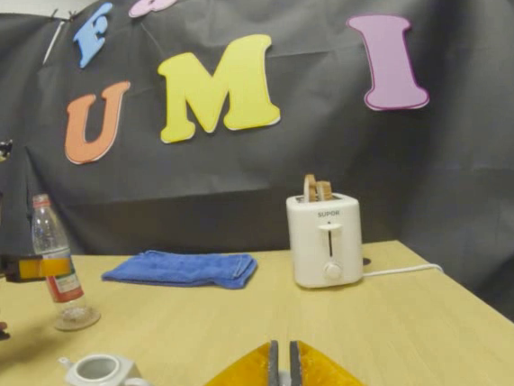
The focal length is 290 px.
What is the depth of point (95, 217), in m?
0.79
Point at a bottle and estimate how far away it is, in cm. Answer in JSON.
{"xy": [80, 316], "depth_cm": 35.0}
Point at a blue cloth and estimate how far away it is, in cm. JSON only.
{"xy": [160, 268], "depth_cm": 60.1}
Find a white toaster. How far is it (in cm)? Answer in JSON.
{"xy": [324, 223], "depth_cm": 46.1}
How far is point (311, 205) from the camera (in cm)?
47.8
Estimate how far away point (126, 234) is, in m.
0.78
